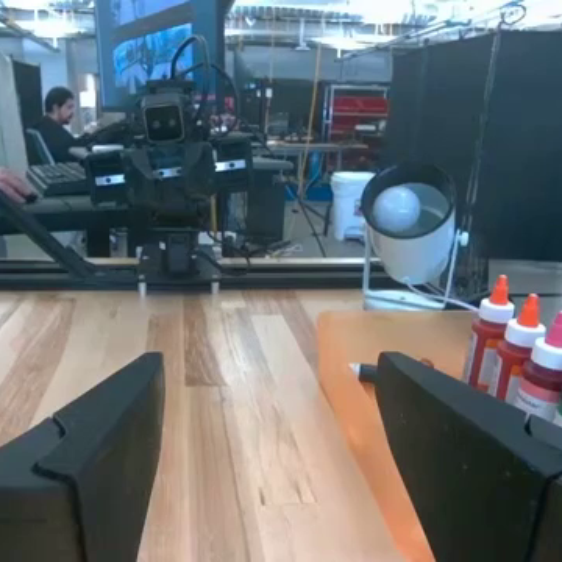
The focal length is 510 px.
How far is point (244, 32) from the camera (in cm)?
405.3
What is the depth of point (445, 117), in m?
3.593
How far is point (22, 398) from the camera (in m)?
0.463
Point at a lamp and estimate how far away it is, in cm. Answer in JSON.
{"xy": [414, 239], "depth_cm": 60.2}
